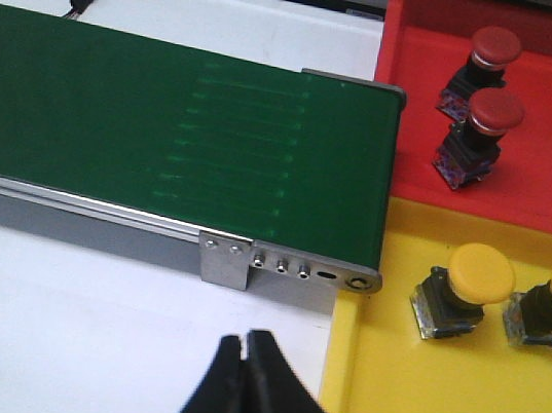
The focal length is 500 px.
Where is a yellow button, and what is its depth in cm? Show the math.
Location: (480, 272)
Endpoints: (448, 274), (513, 274)
Apparent span = 513 − 448 = 65 px
True span ≈ 3.7 cm
Distance from the camera = focal length × true span ÷ apparent span = 500 × 3.7 ÷ 65 = 28.5 cm
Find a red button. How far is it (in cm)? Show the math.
Location: (497, 45)
Endpoints: (474, 50), (519, 40)
Apparent span = √((519 − 474)² + (50 − 40)²) = 46 px
True span ≈ 3.7 cm
Distance from the camera = focal length × true span ÷ apparent span = 500 × 3.7 ÷ 46 = 40.2 cm
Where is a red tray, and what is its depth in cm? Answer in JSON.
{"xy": [528, 190], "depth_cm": 41.5}
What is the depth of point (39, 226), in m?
0.381
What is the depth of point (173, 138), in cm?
34.0
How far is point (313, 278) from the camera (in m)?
0.312
